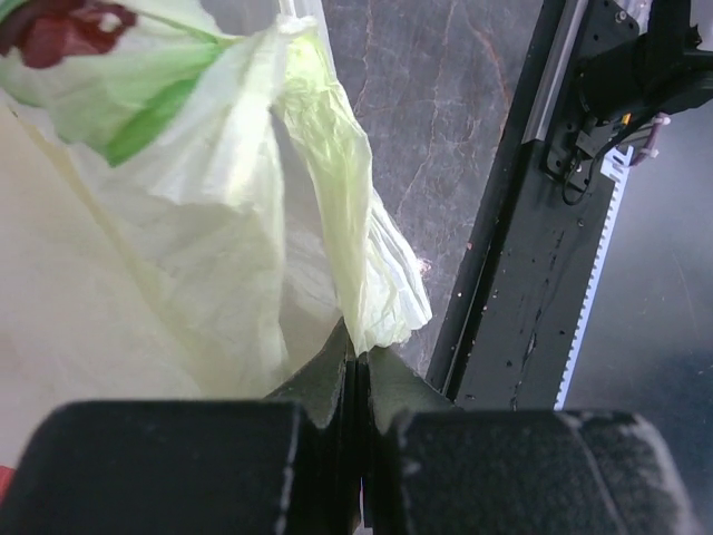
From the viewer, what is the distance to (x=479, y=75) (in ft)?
1.280

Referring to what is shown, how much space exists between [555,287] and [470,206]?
0.123 metres

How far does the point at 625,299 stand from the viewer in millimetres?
467

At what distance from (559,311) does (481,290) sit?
93 millimetres

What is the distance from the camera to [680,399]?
505 mm

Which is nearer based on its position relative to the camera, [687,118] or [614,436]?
[614,436]

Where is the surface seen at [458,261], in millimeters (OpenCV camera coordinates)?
(84, -7, 384)

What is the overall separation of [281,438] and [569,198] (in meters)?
0.450

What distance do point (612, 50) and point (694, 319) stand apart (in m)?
0.331

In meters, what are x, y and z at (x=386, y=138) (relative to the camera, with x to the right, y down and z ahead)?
(0.019, -0.105, 0.353)

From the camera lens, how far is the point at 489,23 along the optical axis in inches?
15.51

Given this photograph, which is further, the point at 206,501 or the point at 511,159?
the point at 511,159

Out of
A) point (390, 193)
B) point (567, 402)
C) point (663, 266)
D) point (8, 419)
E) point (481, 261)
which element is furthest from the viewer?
point (663, 266)

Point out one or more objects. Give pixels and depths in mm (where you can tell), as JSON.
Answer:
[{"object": "black base rail", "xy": [535, 290], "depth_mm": 416}, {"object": "bag", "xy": [368, 290]}]

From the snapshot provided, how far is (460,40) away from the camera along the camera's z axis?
38.2 centimetres

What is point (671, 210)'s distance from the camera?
0.497 metres

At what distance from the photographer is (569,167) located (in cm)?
42.1

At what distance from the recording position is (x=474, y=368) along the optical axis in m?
0.391
